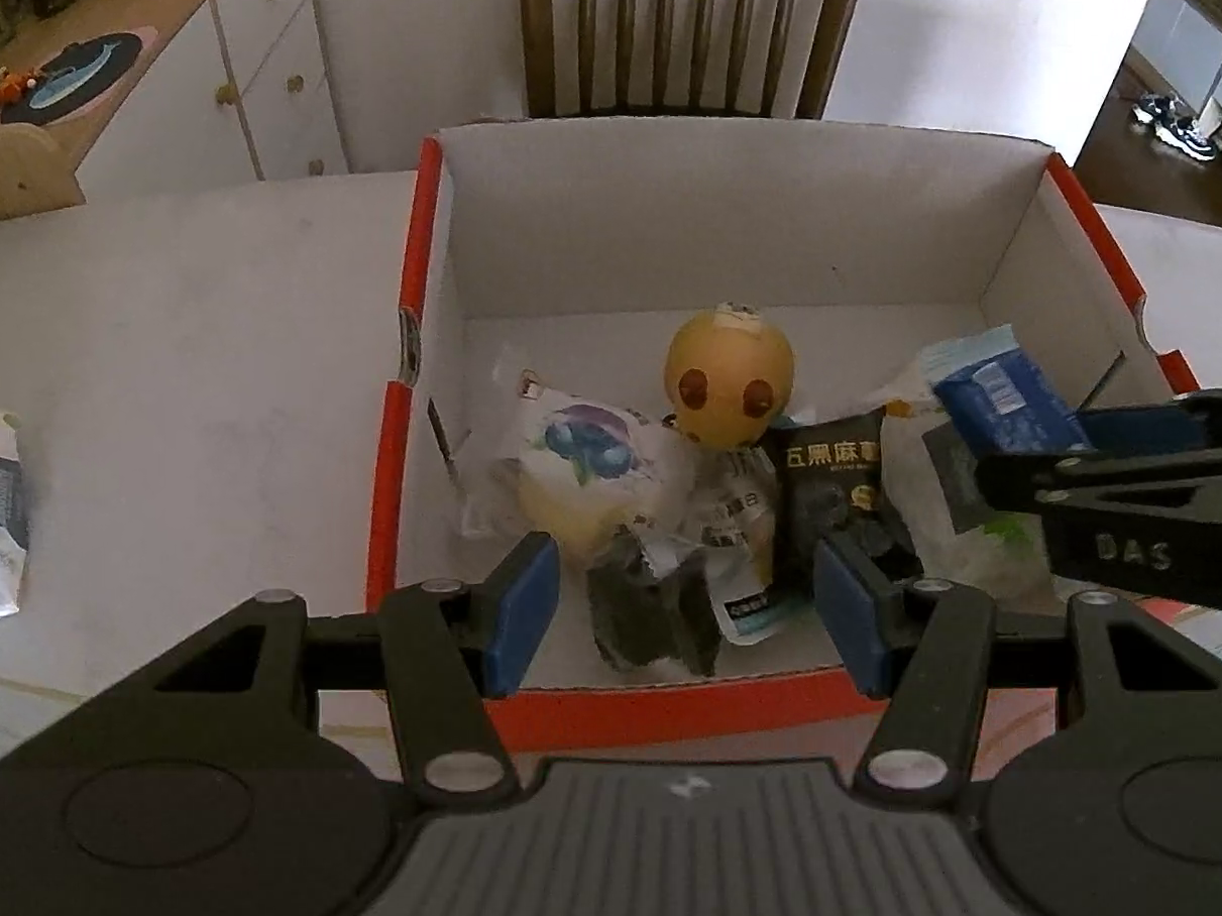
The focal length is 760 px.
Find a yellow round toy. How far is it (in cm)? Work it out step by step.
Position in the image: (731, 381)
Edges: (716, 449), (740, 307)
Span in pixels = √((740 - 716)² + (449 - 307)²) = 144 px
Real span ≈ 5.2 cm
Distance from the camera = focal length · real span / span in pixels = 760 · 5.2 / 144 = 27.4 cm
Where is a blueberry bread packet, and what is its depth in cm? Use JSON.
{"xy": [584, 464], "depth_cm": 25.9}
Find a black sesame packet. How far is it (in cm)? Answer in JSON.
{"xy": [831, 494], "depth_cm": 25.9}
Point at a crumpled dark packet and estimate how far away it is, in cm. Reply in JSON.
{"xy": [655, 615], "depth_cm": 22.3}
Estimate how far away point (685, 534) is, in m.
0.266
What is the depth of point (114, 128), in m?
0.427
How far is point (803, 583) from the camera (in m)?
0.258
